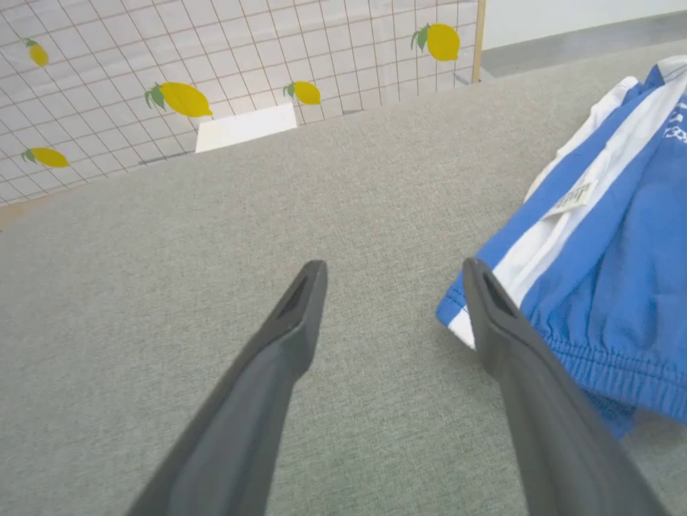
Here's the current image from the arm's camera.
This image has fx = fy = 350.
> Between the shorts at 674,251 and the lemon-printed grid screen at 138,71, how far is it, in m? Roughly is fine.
That's roughly 0.89 m.
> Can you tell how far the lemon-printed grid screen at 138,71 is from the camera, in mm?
I'd say 722 mm.
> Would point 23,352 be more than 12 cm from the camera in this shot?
Yes
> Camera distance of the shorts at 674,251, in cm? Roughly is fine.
The camera is 15 cm from the shorts at 674,251.
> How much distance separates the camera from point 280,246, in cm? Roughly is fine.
Its depth is about 25 cm.
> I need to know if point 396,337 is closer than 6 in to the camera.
No
